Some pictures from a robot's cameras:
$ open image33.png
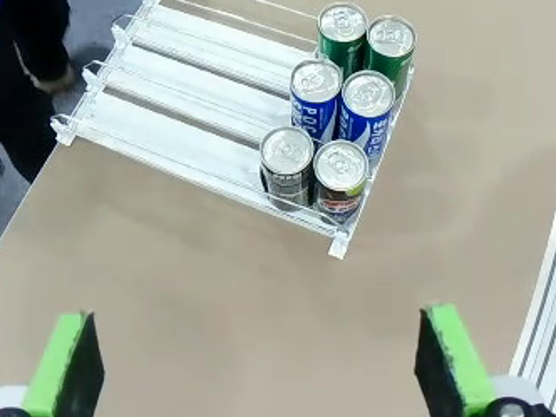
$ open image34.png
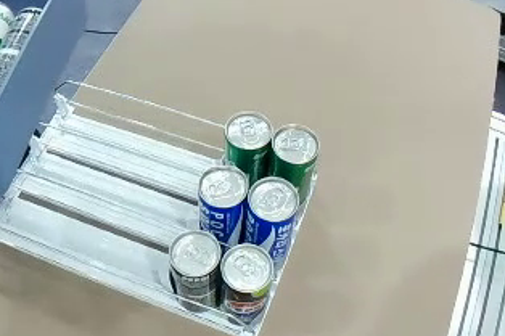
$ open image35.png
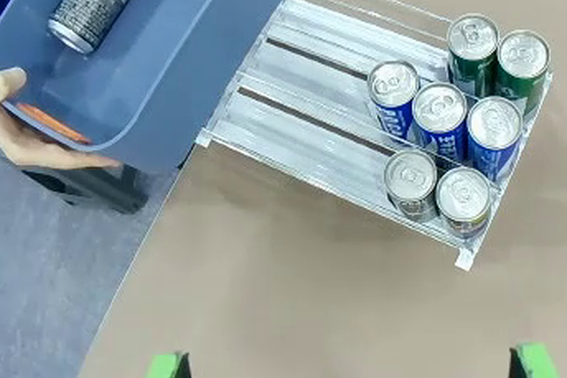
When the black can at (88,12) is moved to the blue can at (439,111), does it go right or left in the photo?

right

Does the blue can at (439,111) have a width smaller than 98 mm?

yes

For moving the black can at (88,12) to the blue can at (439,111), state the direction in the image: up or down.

down

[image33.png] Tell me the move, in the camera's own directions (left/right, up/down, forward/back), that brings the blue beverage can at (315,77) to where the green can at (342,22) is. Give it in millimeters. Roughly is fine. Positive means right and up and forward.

31, 60, 27

